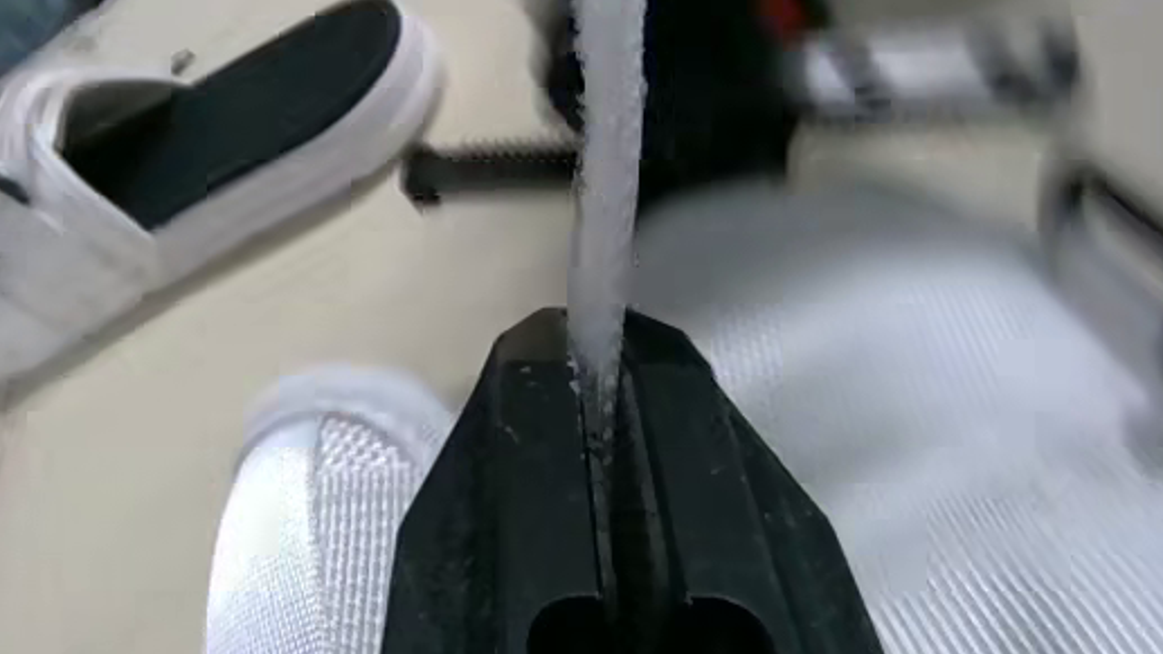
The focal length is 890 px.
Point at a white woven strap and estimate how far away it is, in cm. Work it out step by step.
Pixel: (23, 257)
Edges: (18, 368), (50, 71)
Apparent size = √((50 - 18)² + (368 - 71)²) = 299 px
True size ≈ 10.6 cm
Depth = focal length · true size / apparent size = 890 · 10.6 / 299 = 31.6 cm
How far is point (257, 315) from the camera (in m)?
0.278
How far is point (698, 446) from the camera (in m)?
0.068
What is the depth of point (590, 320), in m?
0.084
